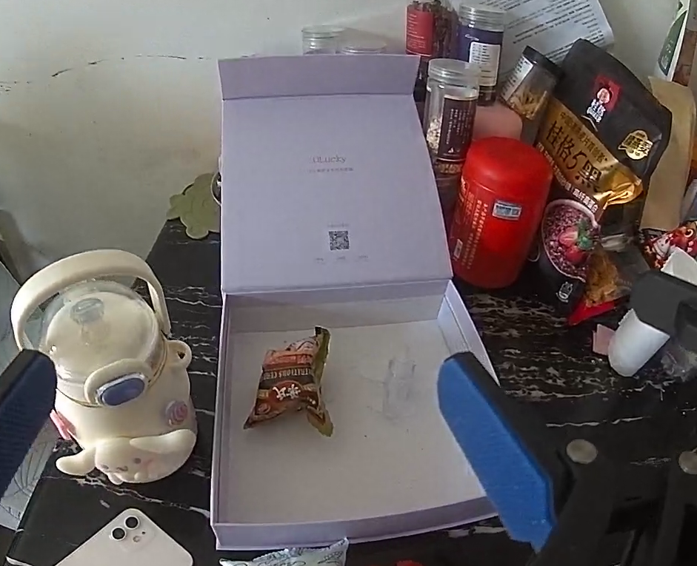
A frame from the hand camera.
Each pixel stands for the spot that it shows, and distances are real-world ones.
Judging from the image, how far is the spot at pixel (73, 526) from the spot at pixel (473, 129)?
about 56.0 cm
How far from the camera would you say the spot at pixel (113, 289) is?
about 25.4 cm
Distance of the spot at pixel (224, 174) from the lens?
about 44.4 cm
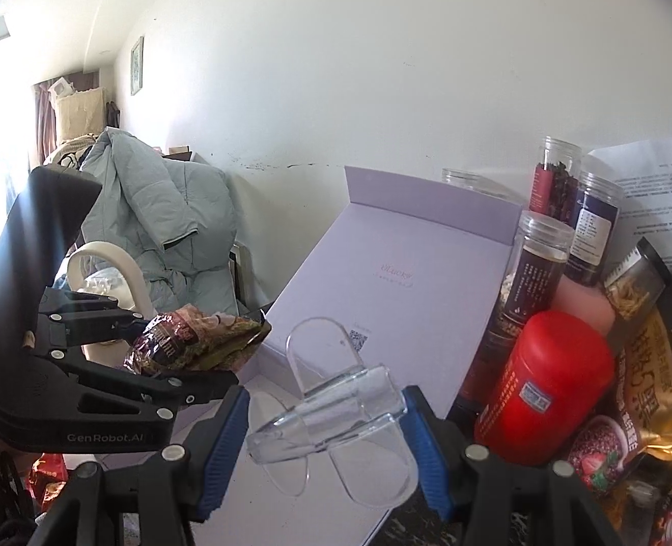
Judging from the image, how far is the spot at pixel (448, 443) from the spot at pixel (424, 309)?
about 23.5 cm
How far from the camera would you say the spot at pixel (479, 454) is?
about 7.1 cm
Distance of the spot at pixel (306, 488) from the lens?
about 23.4 cm
